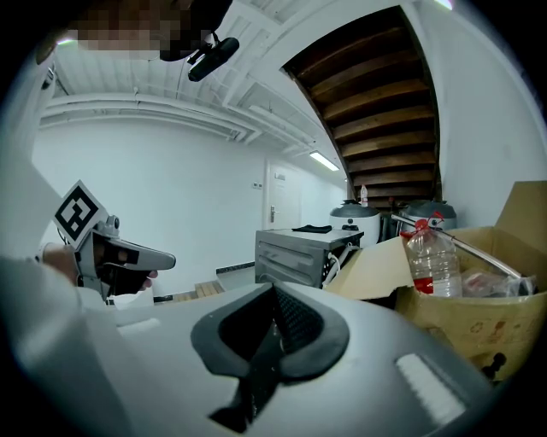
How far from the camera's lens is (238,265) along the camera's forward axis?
2133 millimetres

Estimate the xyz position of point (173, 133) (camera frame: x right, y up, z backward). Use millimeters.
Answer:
(-1454, 1211, -1383)

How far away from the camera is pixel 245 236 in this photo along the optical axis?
2235 millimetres

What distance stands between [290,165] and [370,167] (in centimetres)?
183.6

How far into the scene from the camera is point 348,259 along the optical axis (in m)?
0.558

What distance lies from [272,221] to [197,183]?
1542 millimetres

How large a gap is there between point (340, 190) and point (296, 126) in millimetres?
3915

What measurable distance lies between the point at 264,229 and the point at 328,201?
272.2cm

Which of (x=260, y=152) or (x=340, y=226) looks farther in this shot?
(x=260, y=152)

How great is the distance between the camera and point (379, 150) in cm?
123.3

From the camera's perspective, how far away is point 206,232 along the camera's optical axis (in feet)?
5.899

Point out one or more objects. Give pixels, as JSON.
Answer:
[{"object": "cardboard box", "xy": [479, 323]}]

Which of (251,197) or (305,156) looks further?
(305,156)

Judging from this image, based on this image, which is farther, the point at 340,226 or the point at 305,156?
the point at 305,156

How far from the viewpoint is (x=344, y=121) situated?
4.062 feet

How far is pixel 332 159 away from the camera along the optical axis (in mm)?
3331

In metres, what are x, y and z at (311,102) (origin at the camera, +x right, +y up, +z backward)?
(0.417, 1.271, -1.121)

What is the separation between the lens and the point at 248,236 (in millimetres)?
2269
